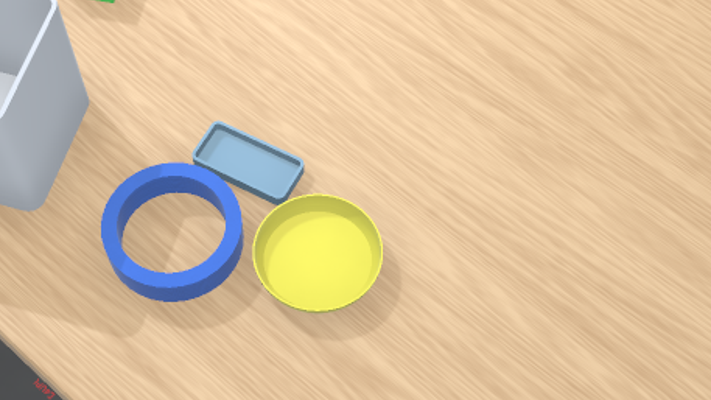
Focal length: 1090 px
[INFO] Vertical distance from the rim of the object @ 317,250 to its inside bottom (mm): 13 mm
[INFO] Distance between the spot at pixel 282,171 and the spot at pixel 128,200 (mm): 114 mm
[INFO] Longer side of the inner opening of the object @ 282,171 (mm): 72 mm
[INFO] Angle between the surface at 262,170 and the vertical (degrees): 90°
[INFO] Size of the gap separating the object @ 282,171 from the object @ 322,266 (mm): 8 mm
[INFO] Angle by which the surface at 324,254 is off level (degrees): 0°
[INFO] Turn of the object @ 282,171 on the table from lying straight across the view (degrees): 27°
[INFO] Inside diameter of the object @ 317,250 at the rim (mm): 87 mm
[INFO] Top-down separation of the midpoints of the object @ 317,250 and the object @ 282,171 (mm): 93 mm
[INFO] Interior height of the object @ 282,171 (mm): 8 mm
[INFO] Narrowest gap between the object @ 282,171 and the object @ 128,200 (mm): 9 mm
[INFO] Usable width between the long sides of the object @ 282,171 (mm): 33 mm
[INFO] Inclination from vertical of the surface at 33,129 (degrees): 0°
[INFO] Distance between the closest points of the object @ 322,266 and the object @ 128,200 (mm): 9 mm
